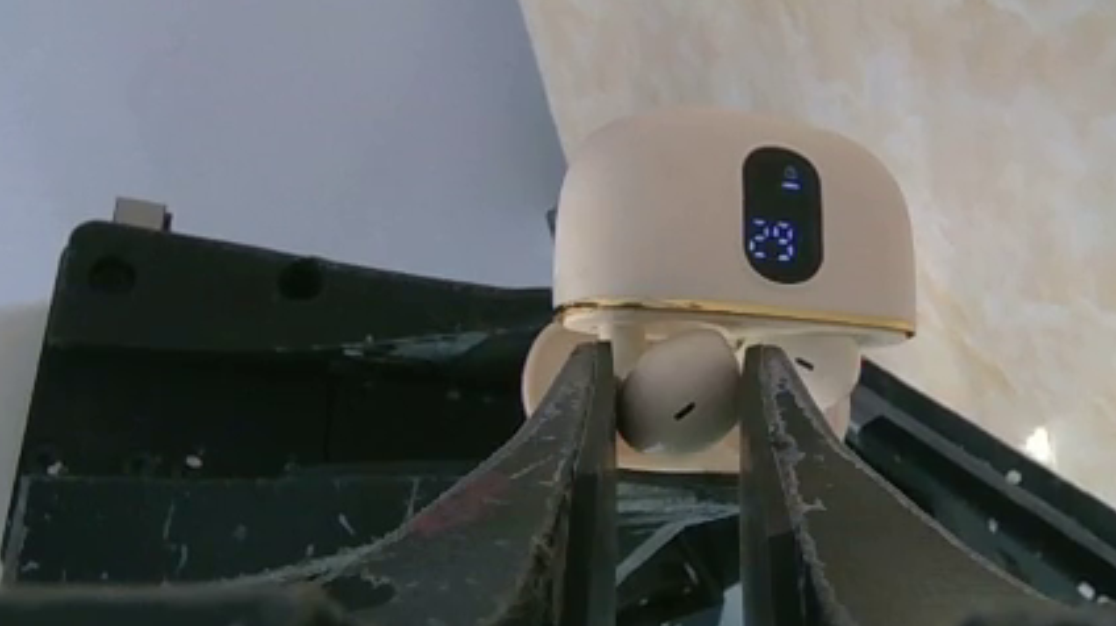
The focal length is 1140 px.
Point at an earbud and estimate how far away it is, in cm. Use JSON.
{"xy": [672, 401], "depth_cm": 14.2}
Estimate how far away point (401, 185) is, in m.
0.726
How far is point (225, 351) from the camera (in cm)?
19.8
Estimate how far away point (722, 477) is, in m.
0.157
